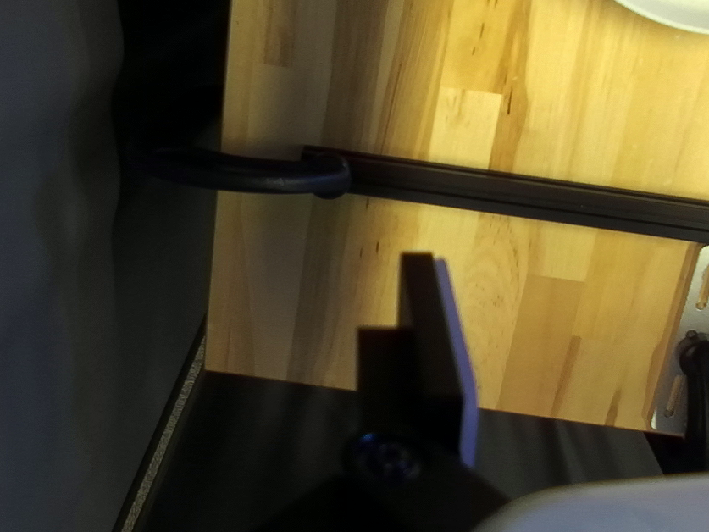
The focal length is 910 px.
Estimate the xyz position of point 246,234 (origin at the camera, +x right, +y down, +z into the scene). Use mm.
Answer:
(-66, -19, 537)

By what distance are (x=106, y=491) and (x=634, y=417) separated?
0.41 m

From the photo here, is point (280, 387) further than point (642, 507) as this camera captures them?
Yes

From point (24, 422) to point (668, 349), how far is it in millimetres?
398

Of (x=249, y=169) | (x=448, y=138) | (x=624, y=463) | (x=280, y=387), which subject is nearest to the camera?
(x=249, y=169)

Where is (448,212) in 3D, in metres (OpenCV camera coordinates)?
(0.055, -0.031, 0.527)

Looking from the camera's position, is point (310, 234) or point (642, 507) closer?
point (642, 507)

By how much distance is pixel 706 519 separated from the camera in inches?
2.93

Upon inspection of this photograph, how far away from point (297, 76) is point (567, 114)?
152mm

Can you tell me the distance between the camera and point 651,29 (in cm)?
48.7

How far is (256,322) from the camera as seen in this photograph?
1.834 ft

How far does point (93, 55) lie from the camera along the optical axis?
557 mm

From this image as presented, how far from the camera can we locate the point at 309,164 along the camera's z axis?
484mm

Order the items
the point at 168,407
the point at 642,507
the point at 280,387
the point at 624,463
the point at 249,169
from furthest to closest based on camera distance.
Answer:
the point at 168,407
the point at 280,387
the point at 624,463
the point at 249,169
the point at 642,507

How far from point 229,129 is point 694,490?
459mm

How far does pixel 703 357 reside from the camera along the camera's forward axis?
1.774 feet

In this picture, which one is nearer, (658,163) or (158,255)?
(658,163)

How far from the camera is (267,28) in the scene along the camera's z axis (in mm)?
494

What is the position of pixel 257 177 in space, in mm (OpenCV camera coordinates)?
(-51, -46, 467)

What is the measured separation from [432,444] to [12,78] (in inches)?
16.52

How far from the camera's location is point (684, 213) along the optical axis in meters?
0.52

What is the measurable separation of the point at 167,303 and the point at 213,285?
0.25m

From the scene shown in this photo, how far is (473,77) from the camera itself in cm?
50.0
